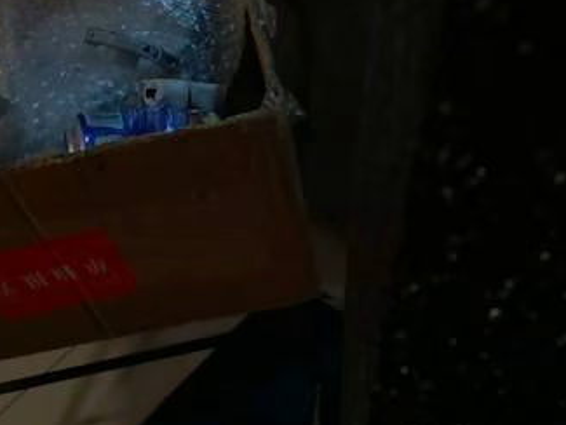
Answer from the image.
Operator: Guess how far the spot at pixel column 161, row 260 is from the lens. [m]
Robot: ~0.460 m
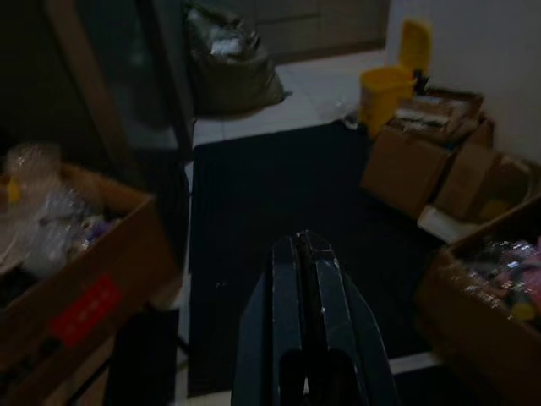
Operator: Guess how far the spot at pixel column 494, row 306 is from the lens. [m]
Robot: ~0.575 m
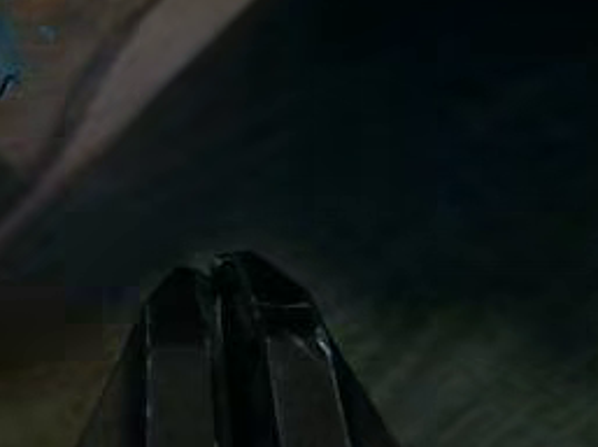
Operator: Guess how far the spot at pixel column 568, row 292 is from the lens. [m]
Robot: ~0.181 m
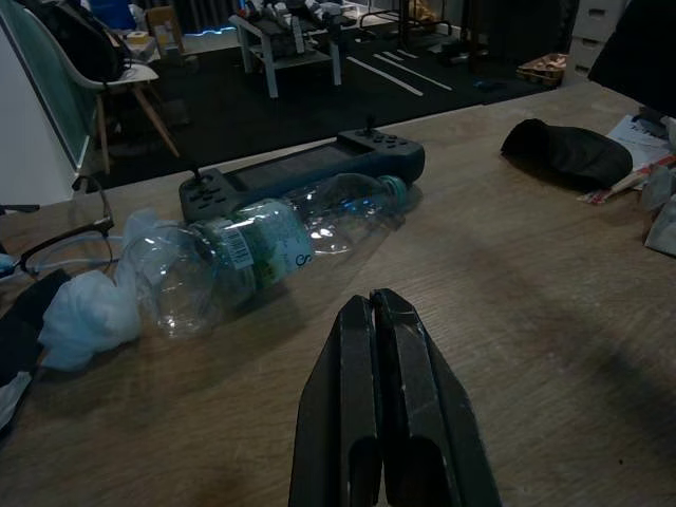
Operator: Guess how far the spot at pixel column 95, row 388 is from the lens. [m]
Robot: ~0.230 m
